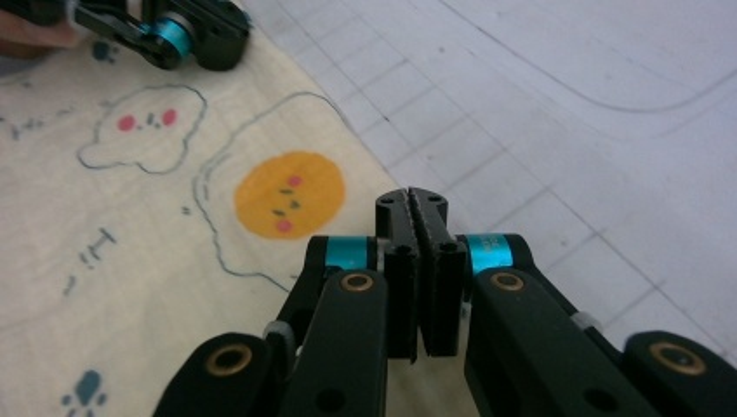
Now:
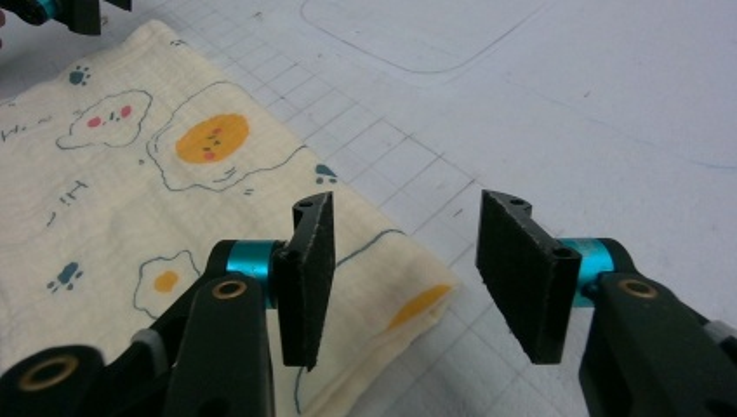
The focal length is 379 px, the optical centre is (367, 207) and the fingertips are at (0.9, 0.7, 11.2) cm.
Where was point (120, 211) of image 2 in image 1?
[159, 291]
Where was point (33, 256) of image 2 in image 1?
[46, 347]
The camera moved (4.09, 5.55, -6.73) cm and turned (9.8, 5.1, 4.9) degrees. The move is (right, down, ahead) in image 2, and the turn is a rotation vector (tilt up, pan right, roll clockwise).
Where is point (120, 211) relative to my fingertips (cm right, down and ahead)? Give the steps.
Same point in image 1: (159, 291)
Lens distortion: small
With the camera's turn undone = (159, 291) rotated by (-9.8, -5.1, -4.9) degrees = (110, 391)
Shift in y = 391 - 211 = 180 px
Pixels from centre = 391 - 207 = 184 px
Depth = (focal length * move down - pixels from centre * move ahead) / shift = (379 * 5.55 - 184 * (-6.73)) / 180 = (2103.45 - (-1238.32)) / 180 = 3341.77 / 180 = 18.6 cm
Right of the camera = (x - centre x) * depth / focal length = (120 - 367) * 18.6 / 379 = -12.1 cm
Down from the camera = (y - centre y) * depth / focal length = (211 - 207) * 18.6 / 379 = 0.2 cm
From the fingertips = (right, down, depth) - fingertips = (-12.1, 0.2, 18.6) - (0.9, 0.7, 11.2) = (-13.0, -0.5, 7.4) cm
Would closing now pinch that exact spot? no
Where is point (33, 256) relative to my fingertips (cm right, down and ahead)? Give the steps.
Same point in image 1: (46, 347)
Lens distortion: small
With the camera's turn undone = (46, 347) rotated by (-9.8, -5.1, -4.9) degrees = (-34, 479)
Shift in y = 479 - 256 = 223 px
Pixels from centre = 479 - 207 = 272 px
Depth = (focal length * move down - pixels from centre * move ahead) / shift = (379 * 5.55 - 272 * (-6.73)) / 223 = (2103.45 - (-1830.56)) / 223 = 3934.01 / 223 = 17.6 cm
Right of the camera ~ -15.7 cm
Down from the camera ~ 2.3 cm
From the fingertips = (right, down, depth) - fingertips = (-15.7, 2.3, 17.6) - (0.9, 0.7, 11.2) = (-16.6, 1.6, 6.4) cm
Would closing now pinch that exact spot? no
